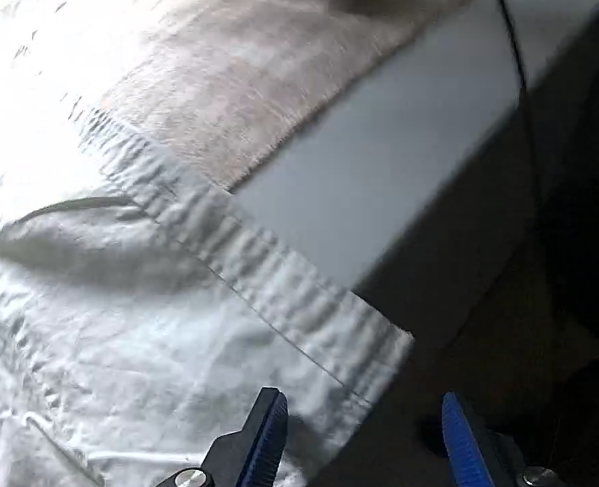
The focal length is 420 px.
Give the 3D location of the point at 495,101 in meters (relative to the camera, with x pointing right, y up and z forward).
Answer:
(0.085, 0.066, 0.166)

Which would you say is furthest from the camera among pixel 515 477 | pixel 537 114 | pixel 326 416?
pixel 537 114

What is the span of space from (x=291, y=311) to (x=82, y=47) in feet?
0.972

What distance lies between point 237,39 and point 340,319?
0.586 ft

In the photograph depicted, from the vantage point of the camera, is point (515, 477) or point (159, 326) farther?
point (159, 326)

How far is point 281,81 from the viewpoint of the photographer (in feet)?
0.655

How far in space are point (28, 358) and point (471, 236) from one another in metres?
0.213

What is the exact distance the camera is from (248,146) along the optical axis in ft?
0.604

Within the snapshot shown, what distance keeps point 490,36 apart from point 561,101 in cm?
5.5

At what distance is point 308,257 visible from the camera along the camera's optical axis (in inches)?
5.98

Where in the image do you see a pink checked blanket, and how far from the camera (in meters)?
(235,58), 0.217 meters

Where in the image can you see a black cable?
(515,51)

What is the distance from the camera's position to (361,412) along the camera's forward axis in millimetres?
126

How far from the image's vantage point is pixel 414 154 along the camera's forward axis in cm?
16.3

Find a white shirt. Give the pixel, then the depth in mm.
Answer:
(114, 303), 160 mm

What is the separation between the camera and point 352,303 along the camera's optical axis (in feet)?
0.461

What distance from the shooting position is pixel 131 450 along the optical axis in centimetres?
13.2

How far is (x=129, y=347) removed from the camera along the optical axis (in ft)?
0.493

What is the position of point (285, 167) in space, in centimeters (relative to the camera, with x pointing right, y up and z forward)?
(-0.6, 3.2, 17.5)

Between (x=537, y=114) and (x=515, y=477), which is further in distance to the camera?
(x=537, y=114)
